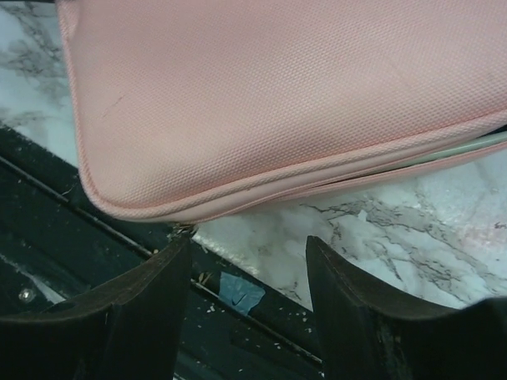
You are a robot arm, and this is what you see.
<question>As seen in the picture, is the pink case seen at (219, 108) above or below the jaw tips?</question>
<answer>above</answer>
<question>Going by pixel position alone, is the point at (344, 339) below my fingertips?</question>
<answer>yes</answer>
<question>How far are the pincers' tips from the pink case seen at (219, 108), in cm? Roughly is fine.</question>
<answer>about 6 cm</answer>
